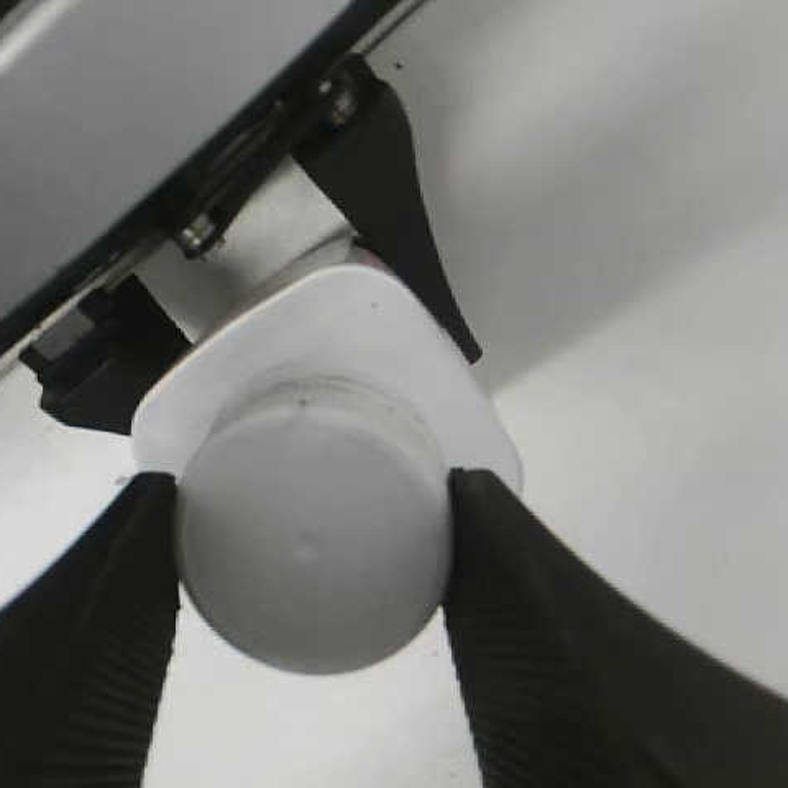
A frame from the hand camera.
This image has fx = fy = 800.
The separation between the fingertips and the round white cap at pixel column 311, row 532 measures 15 mm.
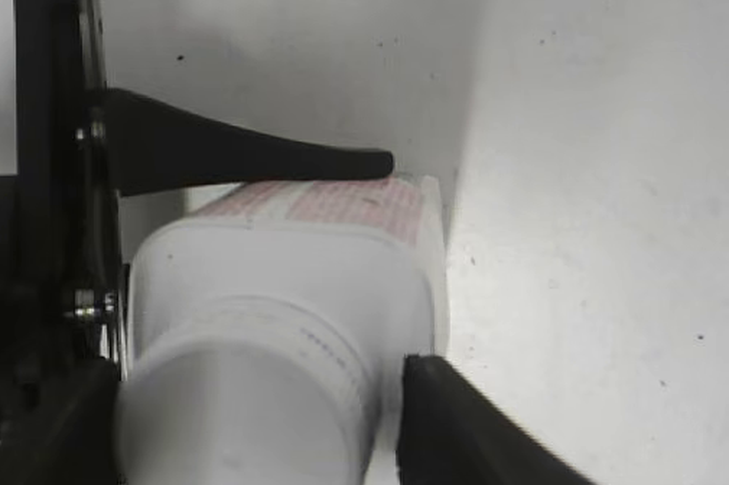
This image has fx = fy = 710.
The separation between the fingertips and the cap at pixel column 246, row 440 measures 28 mm.
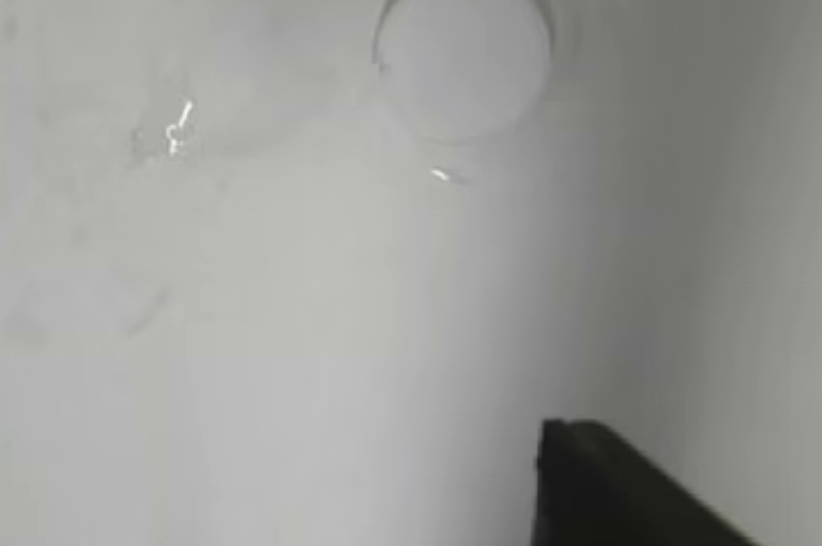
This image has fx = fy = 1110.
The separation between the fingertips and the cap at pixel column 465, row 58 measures 156 mm.
